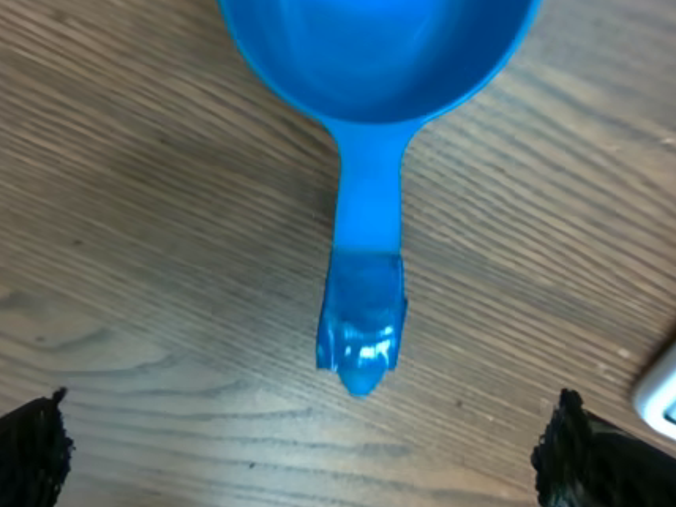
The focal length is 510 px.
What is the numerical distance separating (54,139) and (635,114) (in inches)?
8.53

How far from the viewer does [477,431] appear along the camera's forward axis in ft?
0.752

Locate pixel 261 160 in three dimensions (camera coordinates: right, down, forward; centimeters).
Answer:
(-2.9, -3.5, 19.3)

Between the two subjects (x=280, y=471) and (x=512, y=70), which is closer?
(x=512, y=70)

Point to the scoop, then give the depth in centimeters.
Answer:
(370, 59), 18.2 centimeters

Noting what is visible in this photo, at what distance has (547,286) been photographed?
21.0 centimetres

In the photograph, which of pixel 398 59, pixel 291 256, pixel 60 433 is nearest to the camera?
pixel 60 433

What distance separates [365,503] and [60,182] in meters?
0.193

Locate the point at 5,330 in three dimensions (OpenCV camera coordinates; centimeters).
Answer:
(-14.2, 3.3, 21.2)

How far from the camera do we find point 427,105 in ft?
0.492

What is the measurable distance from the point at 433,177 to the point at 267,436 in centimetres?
13.4

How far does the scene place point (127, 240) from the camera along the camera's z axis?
7.92 inches

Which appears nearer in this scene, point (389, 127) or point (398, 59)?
point (389, 127)

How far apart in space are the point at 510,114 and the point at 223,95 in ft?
0.346

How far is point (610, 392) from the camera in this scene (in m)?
0.225

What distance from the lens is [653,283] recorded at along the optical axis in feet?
0.690

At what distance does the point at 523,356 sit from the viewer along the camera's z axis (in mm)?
219

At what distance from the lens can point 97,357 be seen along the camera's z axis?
0.709ft
